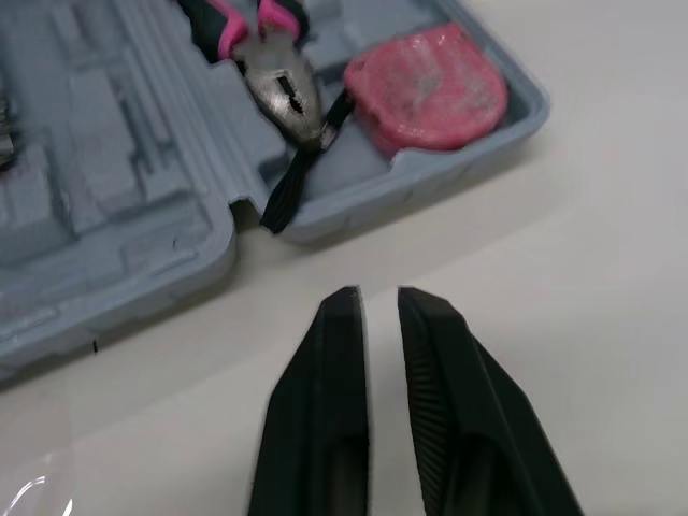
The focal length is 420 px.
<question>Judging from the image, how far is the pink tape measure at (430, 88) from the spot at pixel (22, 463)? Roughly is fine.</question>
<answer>roughly 18 centimeters</answer>
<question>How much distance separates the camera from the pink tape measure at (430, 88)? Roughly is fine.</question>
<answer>roughly 16 centimeters</answer>
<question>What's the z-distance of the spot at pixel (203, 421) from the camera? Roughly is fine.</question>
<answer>roughly 12 centimeters</answer>
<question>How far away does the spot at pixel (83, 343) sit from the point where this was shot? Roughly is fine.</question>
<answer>roughly 13 centimeters</answer>
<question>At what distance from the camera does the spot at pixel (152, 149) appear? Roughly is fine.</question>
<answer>roughly 16 centimeters</answer>
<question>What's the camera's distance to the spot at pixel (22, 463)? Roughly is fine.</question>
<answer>roughly 12 centimeters</answer>
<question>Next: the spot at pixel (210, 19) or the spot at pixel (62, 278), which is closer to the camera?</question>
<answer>the spot at pixel (62, 278)</answer>
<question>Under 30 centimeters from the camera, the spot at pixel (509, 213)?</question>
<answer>yes</answer>
